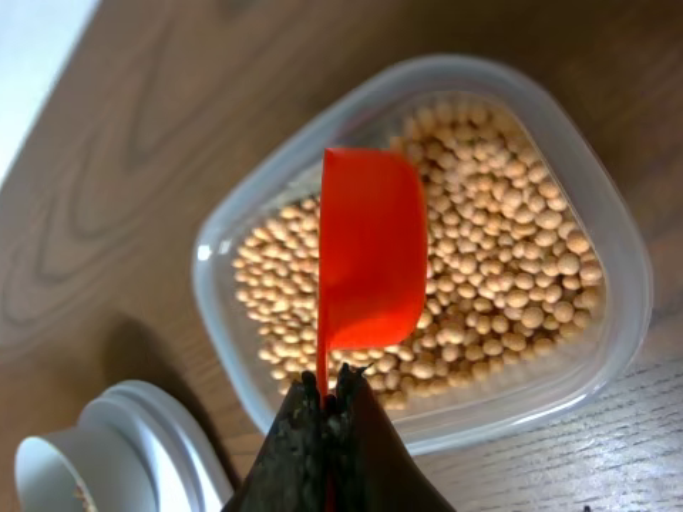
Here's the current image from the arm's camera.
> How far is the spot at <245, 225> from me, looking through this camera?
roughly 195 mm
> How far is the spot at <464, 369> from me, looking through this camera?
roughly 169 mm
> How far is the spot at <377, 117> from me, looking through this camera?
roughly 158 mm
> How far is the spot at <288, 452> from me, looking through this camera?
roughly 70 mm
> How far is the spot at <547, 398> from me, looking through this camera?
roughly 141 mm
> How far is the spot at <339, 428> from me, looking through this camera?
roughly 75 mm
> How far apart are the spot at <547, 398> and the spot at <245, 225> in real space, point to point?
roughly 129 mm
